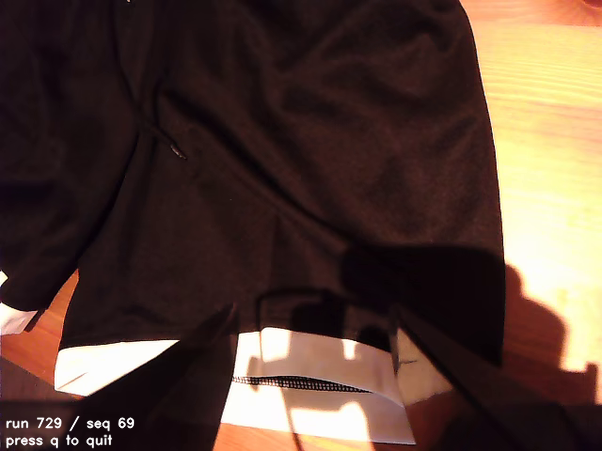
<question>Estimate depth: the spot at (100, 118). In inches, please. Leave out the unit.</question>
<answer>14.2</answer>
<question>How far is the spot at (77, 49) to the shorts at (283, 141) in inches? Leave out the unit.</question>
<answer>9.5</answer>
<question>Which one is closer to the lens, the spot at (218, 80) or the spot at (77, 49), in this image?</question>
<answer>spot at (218, 80)</answer>
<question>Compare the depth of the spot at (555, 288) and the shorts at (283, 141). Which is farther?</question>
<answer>shorts at (283, 141)</answer>
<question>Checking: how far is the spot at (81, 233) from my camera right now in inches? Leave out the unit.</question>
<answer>13.4</answer>
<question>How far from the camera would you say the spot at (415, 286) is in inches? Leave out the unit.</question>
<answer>10.0</answer>
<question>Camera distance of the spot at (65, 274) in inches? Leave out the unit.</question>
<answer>13.7</answer>
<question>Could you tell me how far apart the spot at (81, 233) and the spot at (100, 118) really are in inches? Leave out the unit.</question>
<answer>3.9</answer>
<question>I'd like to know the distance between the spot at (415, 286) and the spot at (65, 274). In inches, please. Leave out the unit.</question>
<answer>10.8</answer>
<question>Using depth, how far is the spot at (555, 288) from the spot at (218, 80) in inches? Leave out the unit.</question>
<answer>10.5</answer>
